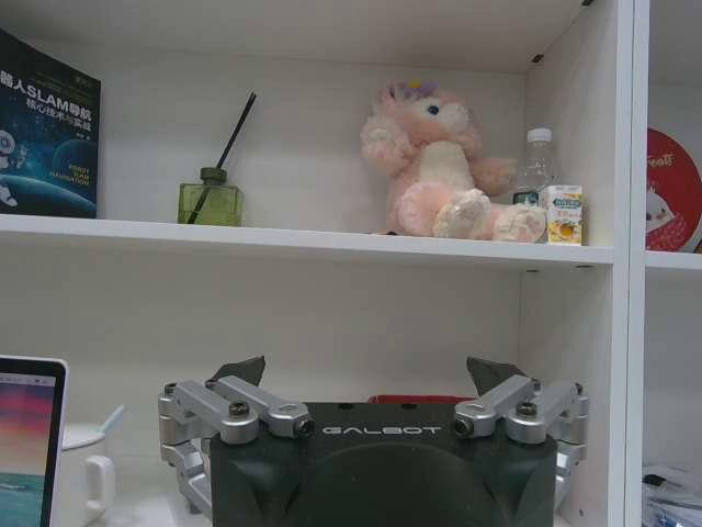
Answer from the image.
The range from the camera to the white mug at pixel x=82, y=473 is 471 mm.
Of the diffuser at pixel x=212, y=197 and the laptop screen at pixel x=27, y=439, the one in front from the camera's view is the laptop screen.
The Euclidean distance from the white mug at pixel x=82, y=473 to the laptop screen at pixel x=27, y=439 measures 178 mm.
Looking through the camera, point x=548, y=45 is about 647 mm away.
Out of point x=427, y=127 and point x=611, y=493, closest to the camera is point x=611, y=493.
